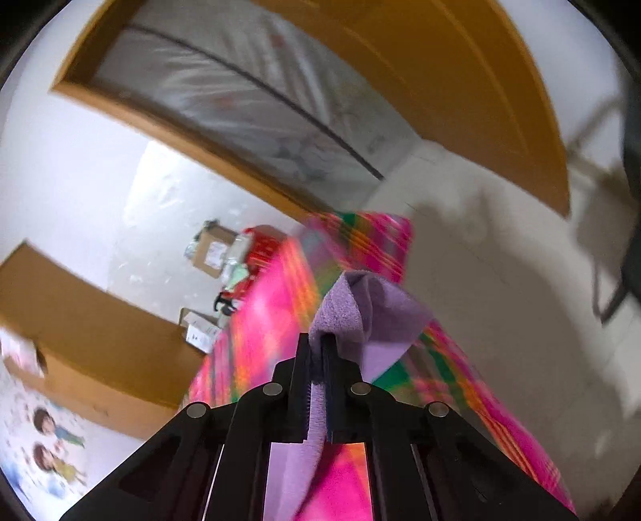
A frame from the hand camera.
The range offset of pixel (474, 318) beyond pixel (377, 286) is 58 cm.
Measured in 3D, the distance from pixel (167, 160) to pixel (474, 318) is 135 cm.
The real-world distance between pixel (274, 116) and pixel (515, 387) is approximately 151 cm.
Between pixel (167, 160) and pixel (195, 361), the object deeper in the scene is pixel (195, 361).
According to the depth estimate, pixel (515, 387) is 50 cm from the camera.
